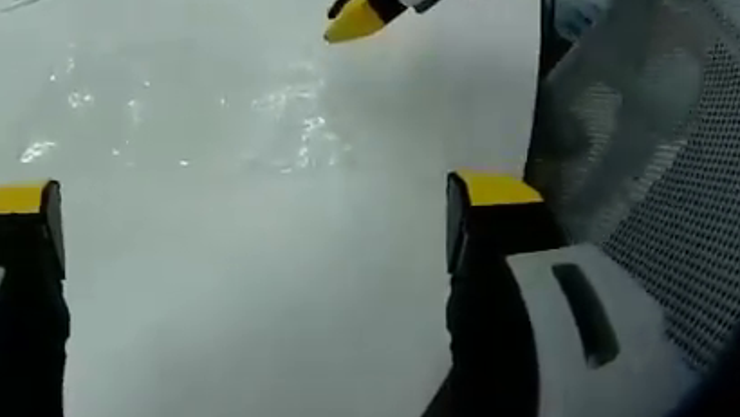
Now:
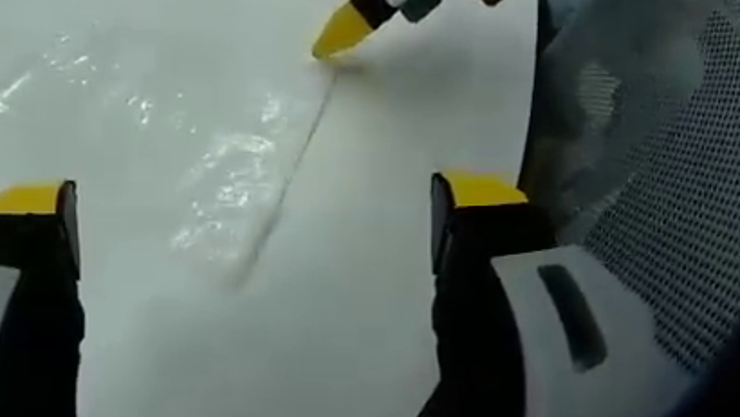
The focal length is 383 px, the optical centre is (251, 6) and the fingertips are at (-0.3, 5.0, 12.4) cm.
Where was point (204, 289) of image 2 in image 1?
[210, 294]
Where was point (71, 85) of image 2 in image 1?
[76, 101]
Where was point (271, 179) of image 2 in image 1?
[276, 187]
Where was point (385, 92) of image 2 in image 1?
[390, 105]
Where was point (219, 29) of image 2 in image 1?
[224, 49]
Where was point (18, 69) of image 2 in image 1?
[24, 86]
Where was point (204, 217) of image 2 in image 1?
[208, 224]
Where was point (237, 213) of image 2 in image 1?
[241, 219]
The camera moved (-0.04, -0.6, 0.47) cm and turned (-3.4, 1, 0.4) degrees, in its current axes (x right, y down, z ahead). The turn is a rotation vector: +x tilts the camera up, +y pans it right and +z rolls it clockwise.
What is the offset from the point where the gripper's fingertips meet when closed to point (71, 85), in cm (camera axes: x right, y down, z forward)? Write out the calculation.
Match in image 1: (76, 101)
Lens distortion: too large to triangulate
Depth by eye ≈ 27.0 cm
Right of the camera ≈ -14.1 cm
Down from the camera ≈ 6.2 cm
From the fingertips = (right, down, depth) - fingertips = (-14.1, 6.2, 27.0) - (-0.3, 5.0, 12.4) = (-13.8, 1.2, 14.6) cm
If I closed now, would that point be between the fingertips? no
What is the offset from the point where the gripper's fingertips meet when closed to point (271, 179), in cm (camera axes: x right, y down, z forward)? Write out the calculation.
Match in image 1: (276, 187)
Lens distortion: too large to triangulate
Depth by eye ≈ 19.4 cm
Right of the camera ≈ 1.1 cm
Down from the camera ≈ 9.5 cm
From the fingertips = (right, down, depth) - fingertips = (1.1, 9.5, 19.4) - (-0.3, 5.0, 12.4) = (1.4, 4.5, 7.0) cm
If I closed now, would that point be between the fingertips? no
